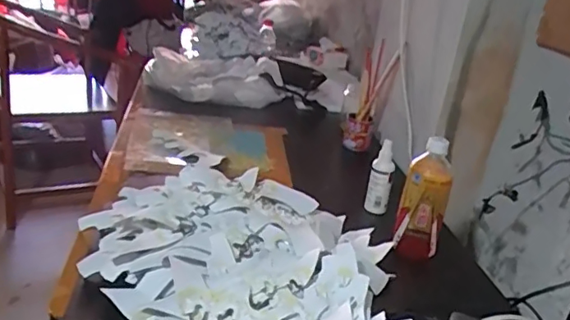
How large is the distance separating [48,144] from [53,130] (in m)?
0.119

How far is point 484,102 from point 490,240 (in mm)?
263

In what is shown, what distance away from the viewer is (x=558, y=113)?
0.867 m

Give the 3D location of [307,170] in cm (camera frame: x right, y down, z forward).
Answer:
(6.3, 2.9, 154.8)

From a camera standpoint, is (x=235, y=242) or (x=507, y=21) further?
(x=507, y=21)

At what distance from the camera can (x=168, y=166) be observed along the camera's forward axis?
0.987 metres

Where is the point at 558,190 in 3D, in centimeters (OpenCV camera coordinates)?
(42.9, 4.8, 86.7)

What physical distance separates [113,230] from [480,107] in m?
0.691

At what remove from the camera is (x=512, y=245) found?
979mm

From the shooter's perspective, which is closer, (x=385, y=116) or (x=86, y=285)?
(x=86, y=285)

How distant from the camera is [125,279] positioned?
675mm

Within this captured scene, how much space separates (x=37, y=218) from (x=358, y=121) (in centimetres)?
145.3

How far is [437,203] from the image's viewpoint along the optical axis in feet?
2.637

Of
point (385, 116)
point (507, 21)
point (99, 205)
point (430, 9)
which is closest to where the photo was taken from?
point (99, 205)

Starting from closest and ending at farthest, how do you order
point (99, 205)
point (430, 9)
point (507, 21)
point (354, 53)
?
1. point (99, 205)
2. point (507, 21)
3. point (430, 9)
4. point (354, 53)

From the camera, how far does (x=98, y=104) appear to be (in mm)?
2582

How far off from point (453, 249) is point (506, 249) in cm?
21.3

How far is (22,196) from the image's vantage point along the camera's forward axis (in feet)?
6.698

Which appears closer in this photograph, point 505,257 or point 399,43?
point 505,257

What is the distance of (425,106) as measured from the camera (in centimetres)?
109.5

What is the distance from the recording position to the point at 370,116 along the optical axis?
4.057 ft

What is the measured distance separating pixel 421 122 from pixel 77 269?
28.03 inches

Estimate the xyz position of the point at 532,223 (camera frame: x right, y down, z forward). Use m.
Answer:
(0.417, 0.107, 0.933)
